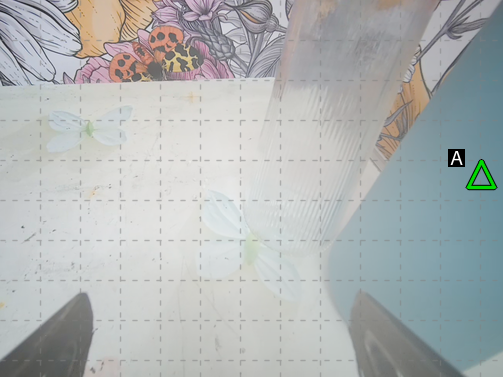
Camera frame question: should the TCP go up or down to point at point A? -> Up
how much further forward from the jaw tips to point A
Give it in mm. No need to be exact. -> 24 mm
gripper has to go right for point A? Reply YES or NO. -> YES
